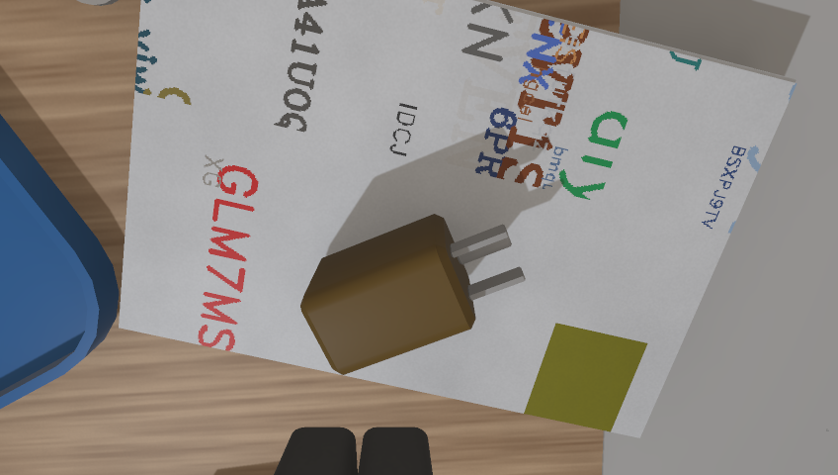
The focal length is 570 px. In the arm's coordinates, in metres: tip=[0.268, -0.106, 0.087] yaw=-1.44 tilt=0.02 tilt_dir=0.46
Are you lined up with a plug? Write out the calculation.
Plug: pixel (399, 292)
Spot straight below the gripper: (387, 305)
Gap right in the picture ≈ 0.003 m
Gap up in the picture ≈ 0.004 m
Picture right, in the arm's axes = (cos(yaw), sin(yaw)) = (cos(-1.44), sin(-1.44)) = (0.130, -0.991)
Picture up, in the arm's axes = (-sin(yaw), cos(yaw)) = (0.991, 0.130)
Move = gap right * picture right + gap up * picture up = 0.003 * (0.130, -0.991) + 0.004 * (0.991, 0.130) = (0.004, -0.002) m
New position = tip + move = (0.268, -0.106) + (0.004, -0.002) = (0.272, -0.108) m
Distance to move = sqrt(0.004^2 + (-0.002)^2) = 0.004 m
Lined up (within 0.02 m)? 0.004 < 0.02, so yes
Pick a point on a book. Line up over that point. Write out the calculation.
Book: pixel (461, 142)
Spot straight below the gripper: (387, 305)
Gap right in the picture ≈ 0.020 m
Gap up in the picture ≈ 0.035 m
Picture right, in the arm's axes = (cos(yaw), sin(yaw)) = (cos(-1.44), sin(-1.44)) = (0.130, -0.991)
Picture up, in the arm's axes = (-sin(yaw), cos(yaw)) = (0.991, 0.130)
Move = gap right * picture right + gap up * picture up = 0.020 * (0.130, -0.991) + 0.035 * (0.991, 0.130) = (0.037, -0.015) m
New position = tip + move = (0.268, -0.106) + (0.037, -0.015) = (0.305, -0.121) m
Distance to move = sqrt(0.037^2 + (-0.015)^2) = 0.040 m
Lined up before the move (within 0.02 m)? 0.040 >= 0.02, so no
